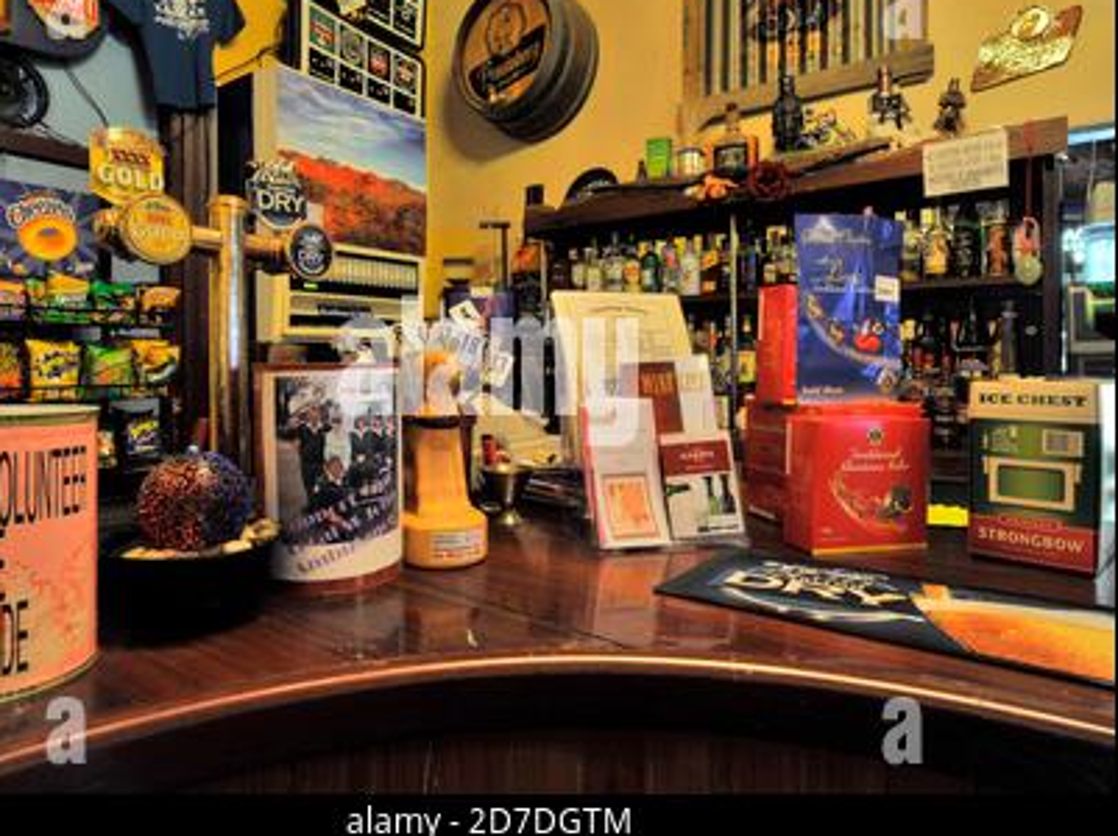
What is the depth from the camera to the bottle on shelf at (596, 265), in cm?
312.5
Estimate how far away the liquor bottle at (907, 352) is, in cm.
248.9
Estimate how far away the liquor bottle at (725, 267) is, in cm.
280.5
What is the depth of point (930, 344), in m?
2.461
